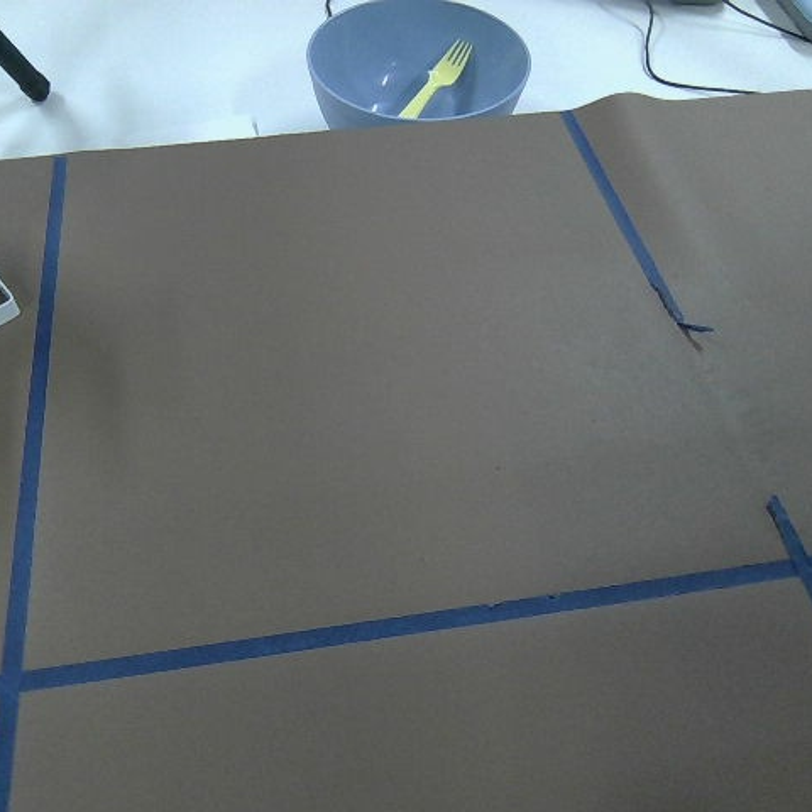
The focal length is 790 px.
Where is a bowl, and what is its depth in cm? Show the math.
Location: (371, 54)
Opposite edges: (309, 68), (526, 50)
Span in pixels = sqrt((526 - 309)^2 + (68 - 50)^2) = 218 px
Physical span ≈ 19.5 cm
Depth = focal length * physical span / span in pixels = 790 * 19.5 / 218 = 70.7 cm
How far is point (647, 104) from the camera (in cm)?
63.4
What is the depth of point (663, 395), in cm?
47.3
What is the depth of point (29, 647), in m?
0.383
